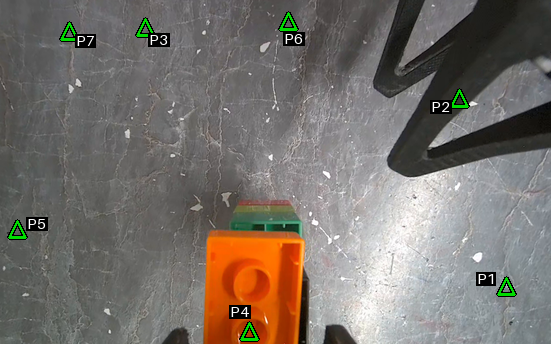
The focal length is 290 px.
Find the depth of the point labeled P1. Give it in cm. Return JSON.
{"answer_cm": 23.6}
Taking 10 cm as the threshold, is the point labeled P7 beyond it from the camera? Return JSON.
{"answer": true}
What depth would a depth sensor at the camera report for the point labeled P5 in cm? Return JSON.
{"answer_cm": 21.7}
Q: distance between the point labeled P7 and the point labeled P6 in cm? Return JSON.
{"answer_cm": 16.7}
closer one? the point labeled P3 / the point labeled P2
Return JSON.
{"answer": "point labeled P2"}
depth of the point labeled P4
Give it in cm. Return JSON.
{"answer_cm": 8.7}
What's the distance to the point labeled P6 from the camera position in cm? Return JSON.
{"answer_cm": 22.1}
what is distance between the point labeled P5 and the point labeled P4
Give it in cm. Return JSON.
{"answer_cm": 24.0}
